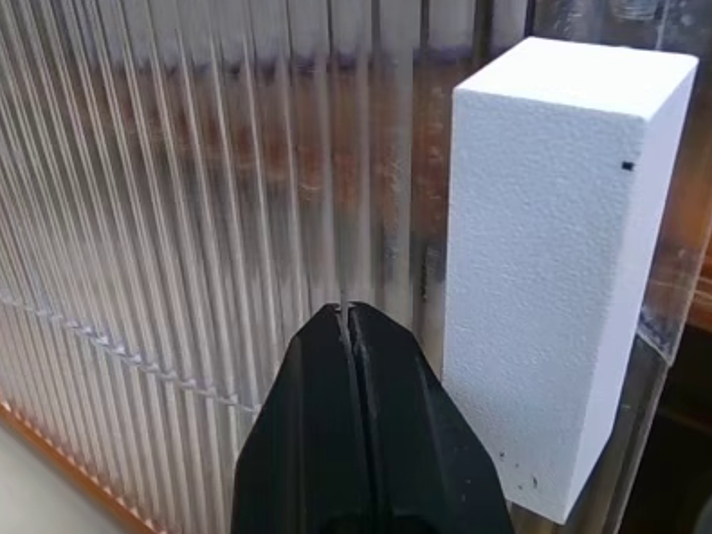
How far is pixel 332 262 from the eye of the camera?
0.383 ft

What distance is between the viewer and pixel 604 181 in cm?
6.7

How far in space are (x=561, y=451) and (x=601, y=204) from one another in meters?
0.03

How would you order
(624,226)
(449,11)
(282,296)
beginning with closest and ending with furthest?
1. (624,226)
2. (449,11)
3. (282,296)

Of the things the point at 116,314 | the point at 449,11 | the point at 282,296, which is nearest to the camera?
the point at 449,11

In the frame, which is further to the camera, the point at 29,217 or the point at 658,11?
the point at 29,217

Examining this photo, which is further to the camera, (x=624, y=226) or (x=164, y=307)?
(x=164, y=307)

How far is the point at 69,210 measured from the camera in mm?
156

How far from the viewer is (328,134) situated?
10.5cm

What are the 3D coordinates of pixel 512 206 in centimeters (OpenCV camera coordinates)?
(1.6, -0.6, 7.4)

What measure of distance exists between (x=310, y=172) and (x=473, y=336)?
0.04 metres

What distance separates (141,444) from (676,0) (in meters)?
0.16

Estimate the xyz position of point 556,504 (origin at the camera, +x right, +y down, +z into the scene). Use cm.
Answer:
(2.4, 2.9, 8.8)

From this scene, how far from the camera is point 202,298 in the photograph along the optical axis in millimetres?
142

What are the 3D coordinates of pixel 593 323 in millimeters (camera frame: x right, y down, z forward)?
(24, 6, 74)

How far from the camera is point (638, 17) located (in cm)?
8.1

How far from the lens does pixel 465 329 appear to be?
3.25 inches

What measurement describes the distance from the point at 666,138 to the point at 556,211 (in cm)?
1.2

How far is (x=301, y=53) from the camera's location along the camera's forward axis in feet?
0.34

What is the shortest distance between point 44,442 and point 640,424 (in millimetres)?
214

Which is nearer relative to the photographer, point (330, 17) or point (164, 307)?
point (330, 17)

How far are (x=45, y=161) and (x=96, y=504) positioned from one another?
14.3 cm

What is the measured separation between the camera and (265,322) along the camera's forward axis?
134 millimetres
